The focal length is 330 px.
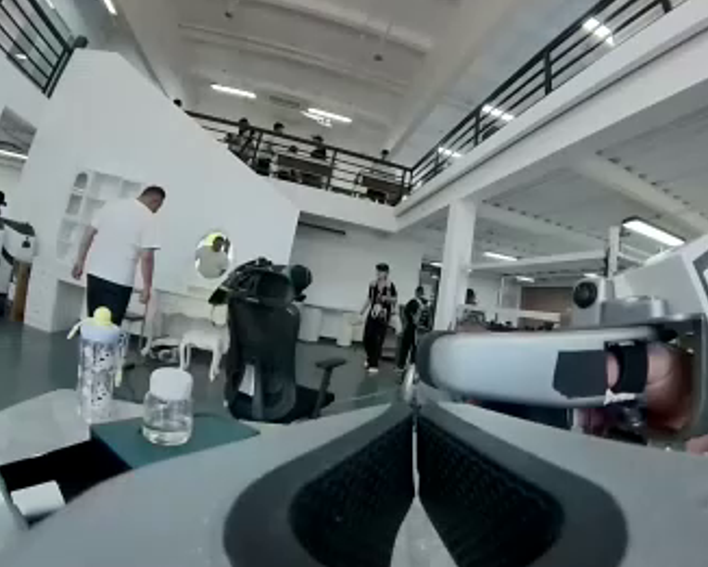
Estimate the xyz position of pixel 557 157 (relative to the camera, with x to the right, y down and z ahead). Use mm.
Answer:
(1589, -988, 2148)

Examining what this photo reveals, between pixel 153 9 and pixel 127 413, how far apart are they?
691.0 centimetres

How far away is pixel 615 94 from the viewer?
144.7 cm

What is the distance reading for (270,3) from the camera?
448.4 cm

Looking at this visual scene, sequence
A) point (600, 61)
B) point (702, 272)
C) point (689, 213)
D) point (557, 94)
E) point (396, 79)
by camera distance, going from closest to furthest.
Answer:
point (702, 272) → point (600, 61) → point (557, 94) → point (689, 213) → point (396, 79)

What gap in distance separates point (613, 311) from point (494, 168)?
330.2cm

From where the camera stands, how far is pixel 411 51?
5.113 meters

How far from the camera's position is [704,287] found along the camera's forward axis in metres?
0.104

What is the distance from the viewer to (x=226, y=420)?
0.629 m

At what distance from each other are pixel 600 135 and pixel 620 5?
1303 mm

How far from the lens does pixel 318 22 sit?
15.961ft

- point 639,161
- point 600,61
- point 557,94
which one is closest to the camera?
point 600,61

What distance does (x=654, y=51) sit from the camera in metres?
1.077

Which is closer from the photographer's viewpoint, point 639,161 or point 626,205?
point 639,161

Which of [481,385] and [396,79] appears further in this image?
[396,79]

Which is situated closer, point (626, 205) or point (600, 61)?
point (600, 61)

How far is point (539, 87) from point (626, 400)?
3482 mm

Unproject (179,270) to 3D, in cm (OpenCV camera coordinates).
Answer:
(-216.1, -12.6, 393.4)

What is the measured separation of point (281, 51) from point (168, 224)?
4.325 meters

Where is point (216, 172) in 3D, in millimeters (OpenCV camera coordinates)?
(-1811, -1381, 4024)

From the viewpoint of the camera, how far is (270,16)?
4897 millimetres

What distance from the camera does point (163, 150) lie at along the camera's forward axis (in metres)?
3.778

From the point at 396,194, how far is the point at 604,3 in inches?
187.27
